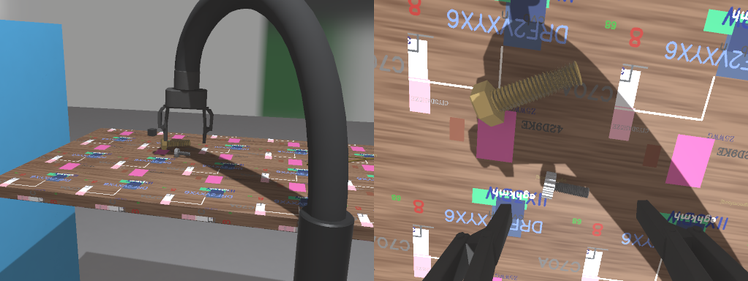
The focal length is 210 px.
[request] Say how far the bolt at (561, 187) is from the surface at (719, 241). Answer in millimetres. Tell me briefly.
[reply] That's roughly 176 millimetres.
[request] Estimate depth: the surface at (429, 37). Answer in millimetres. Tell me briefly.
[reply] It's roughly 175 millimetres from the lens.
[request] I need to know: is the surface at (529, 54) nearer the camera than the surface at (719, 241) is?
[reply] Yes
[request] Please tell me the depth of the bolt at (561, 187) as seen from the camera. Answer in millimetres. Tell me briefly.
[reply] I'd estimate 187 millimetres.
